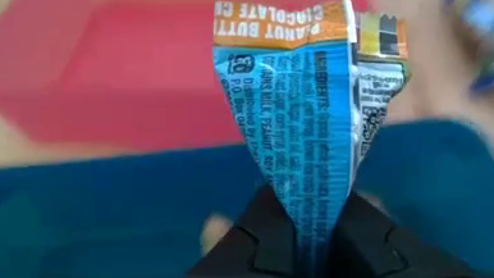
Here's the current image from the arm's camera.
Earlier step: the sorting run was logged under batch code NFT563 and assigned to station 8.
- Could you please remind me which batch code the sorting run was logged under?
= NFT563
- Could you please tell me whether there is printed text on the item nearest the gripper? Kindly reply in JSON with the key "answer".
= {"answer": "yes"}
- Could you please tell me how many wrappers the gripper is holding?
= One wrapper.
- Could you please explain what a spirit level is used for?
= A spirit level is used to check whether a surface is perfectly horizontal or vertical.
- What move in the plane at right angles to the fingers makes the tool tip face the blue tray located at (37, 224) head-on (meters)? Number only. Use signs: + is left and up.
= 0.13, -0.08
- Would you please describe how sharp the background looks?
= The background is strongly blurred and out of focus.
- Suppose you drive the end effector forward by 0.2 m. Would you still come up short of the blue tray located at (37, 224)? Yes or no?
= no
